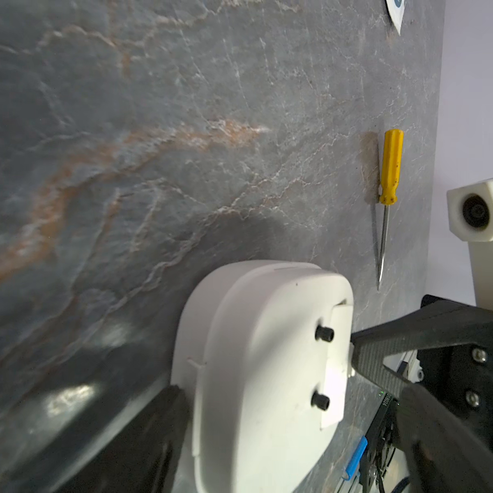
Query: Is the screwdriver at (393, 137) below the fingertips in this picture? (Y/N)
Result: N.
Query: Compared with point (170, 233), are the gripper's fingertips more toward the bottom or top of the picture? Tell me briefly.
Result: The gripper's fingertips are nearer the bottom of the picture than point (170, 233).
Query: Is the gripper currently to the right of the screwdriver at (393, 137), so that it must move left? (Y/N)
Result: N
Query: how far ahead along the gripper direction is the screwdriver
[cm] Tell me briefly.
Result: Roughly 21.5cm.
